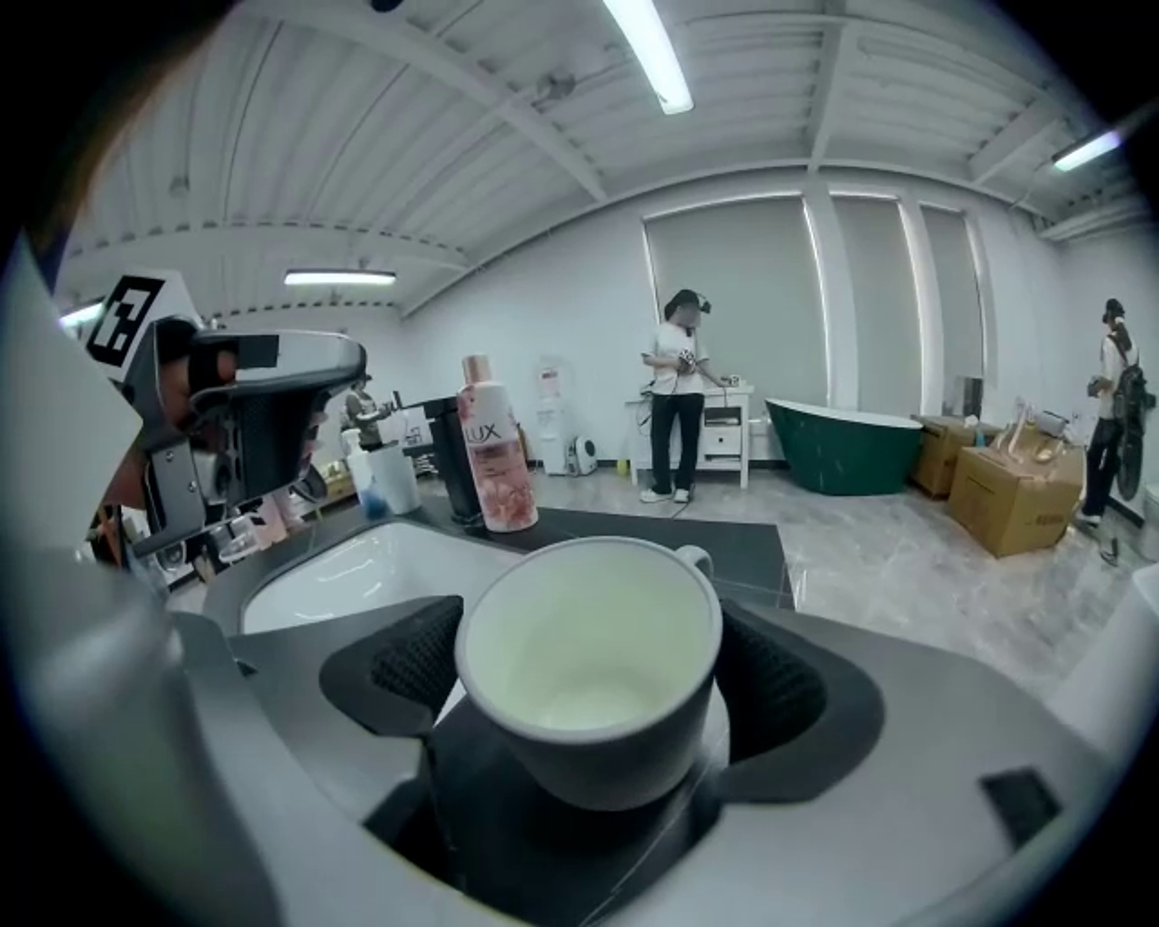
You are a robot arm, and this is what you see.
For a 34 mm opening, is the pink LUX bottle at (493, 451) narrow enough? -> No.
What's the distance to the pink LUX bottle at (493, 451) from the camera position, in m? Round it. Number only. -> 0.30
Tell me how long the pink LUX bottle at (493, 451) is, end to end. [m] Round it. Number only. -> 0.21
